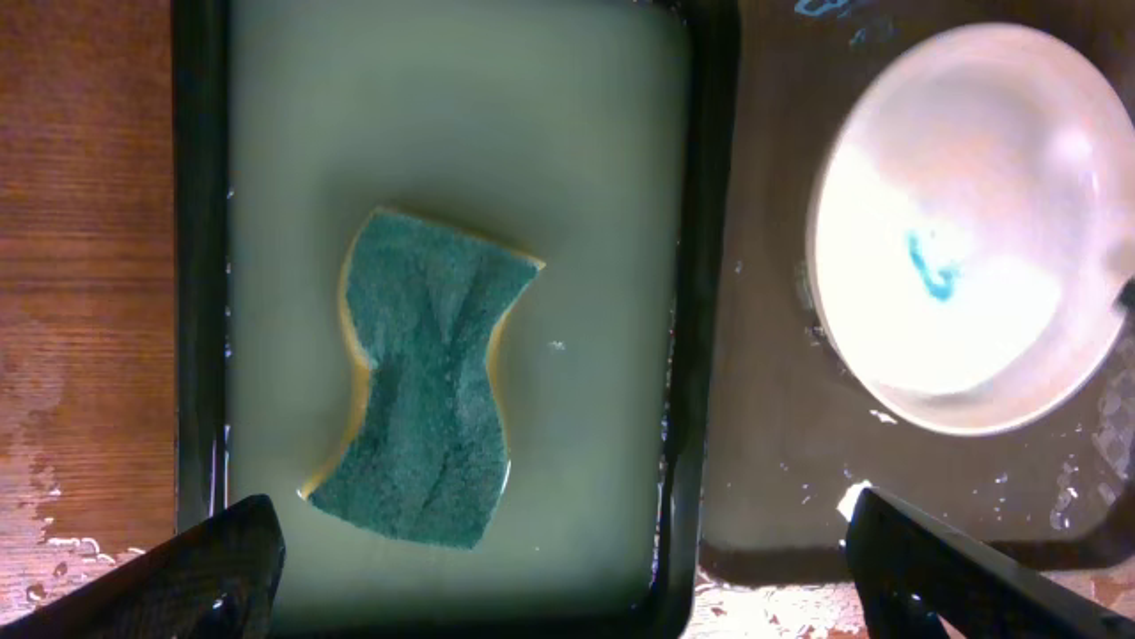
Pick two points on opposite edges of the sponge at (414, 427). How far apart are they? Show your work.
True size ≈ 12.0 cm
Edges: (392, 538), (455, 227)
Size in the image = √((455 - 392)² + (538 - 227)²) = 317 px
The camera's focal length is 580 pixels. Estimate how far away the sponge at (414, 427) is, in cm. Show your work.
Depth = focal length × true size / size in the image = 580 × 12.0 / 317 = 22.0 cm
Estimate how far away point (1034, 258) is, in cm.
29.8
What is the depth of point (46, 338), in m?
0.209
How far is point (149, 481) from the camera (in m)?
0.220
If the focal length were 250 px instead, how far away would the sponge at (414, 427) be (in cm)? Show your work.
Depth = focal length × true size / size in the image = 250 × 12.0 / 317 = 9.5 cm
